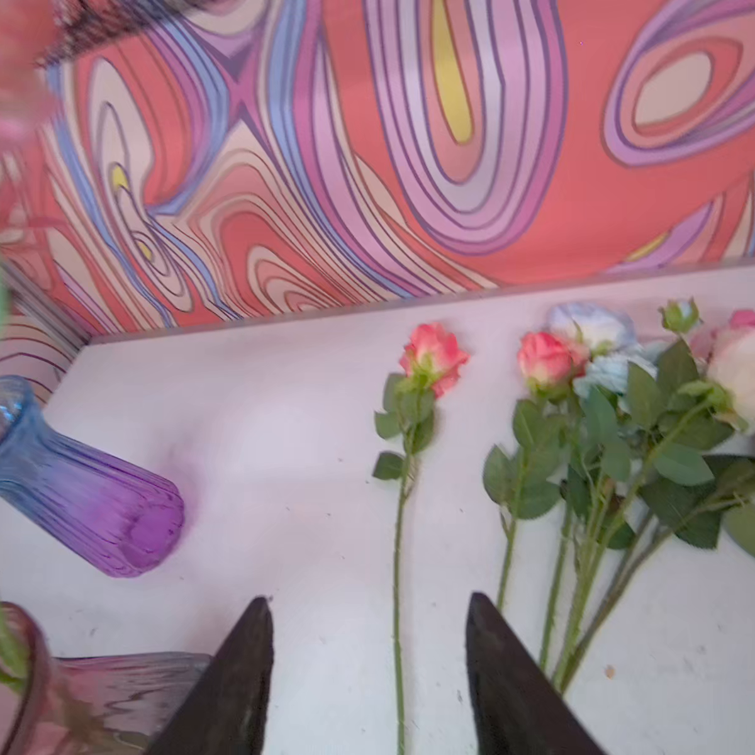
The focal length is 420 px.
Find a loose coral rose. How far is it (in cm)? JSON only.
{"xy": [430, 360], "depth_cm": 47.3}
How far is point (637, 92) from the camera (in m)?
0.404
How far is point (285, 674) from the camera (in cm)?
36.7
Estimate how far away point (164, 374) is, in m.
0.670
